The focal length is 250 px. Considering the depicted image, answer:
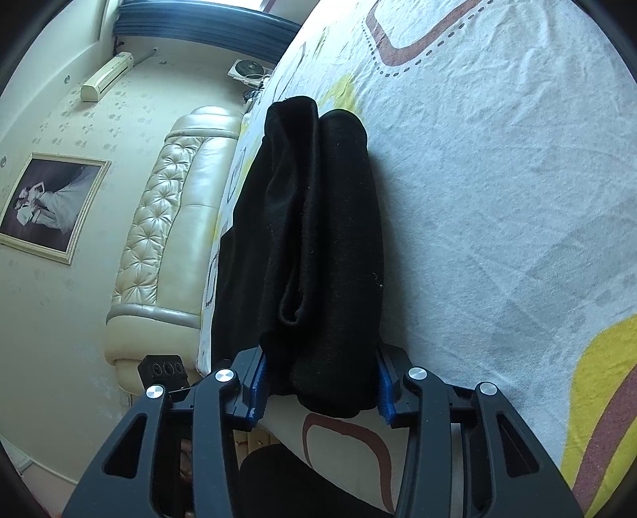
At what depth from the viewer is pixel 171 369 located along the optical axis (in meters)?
0.295

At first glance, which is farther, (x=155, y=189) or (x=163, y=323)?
(x=155, y=189)

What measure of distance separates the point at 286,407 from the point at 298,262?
6.53 inches

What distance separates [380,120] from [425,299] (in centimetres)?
12.5

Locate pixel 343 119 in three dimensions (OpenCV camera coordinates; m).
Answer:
(0.012, -0.085, 0.123)

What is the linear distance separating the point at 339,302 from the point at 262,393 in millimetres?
45

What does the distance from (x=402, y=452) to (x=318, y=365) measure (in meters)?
0.064

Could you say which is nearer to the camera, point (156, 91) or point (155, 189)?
point (155, 189)

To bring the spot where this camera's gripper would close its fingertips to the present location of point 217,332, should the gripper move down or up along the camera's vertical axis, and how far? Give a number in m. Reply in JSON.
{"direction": "down", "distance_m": 0.045}

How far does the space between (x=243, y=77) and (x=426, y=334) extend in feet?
9.004

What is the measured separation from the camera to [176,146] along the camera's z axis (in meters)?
1.309

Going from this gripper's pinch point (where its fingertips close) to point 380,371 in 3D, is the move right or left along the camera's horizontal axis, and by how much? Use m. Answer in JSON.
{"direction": "right", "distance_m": 0.021}

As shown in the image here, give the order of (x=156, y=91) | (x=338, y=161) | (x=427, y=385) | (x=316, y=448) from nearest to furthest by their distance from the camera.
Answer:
(x=427, y=385)
(x=338, y=161)
(x=316, y=448)
(x=156, y=91)

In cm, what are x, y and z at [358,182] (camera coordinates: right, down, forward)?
(1.7, -3.9, 10.7)

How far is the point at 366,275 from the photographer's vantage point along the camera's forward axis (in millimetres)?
92

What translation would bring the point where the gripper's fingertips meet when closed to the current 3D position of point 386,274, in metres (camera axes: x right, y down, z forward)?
(0.032, -0.032, -0.006)

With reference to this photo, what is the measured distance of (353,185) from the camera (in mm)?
105

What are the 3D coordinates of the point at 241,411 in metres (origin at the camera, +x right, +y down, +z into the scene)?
(-0.026, 0.046, 0.065)

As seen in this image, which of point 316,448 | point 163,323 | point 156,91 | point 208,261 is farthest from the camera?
point 156,91

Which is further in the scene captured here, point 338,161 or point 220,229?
point 220,229

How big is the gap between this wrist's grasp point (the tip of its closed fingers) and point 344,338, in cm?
5.0

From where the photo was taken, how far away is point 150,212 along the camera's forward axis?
113.9 cm

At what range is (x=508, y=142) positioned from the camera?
67 millimetres

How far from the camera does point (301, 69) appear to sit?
0.429 meters

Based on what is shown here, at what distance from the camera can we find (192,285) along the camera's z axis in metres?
1.074

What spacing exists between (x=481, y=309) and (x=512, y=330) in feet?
0.051

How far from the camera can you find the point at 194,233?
3.790 feet
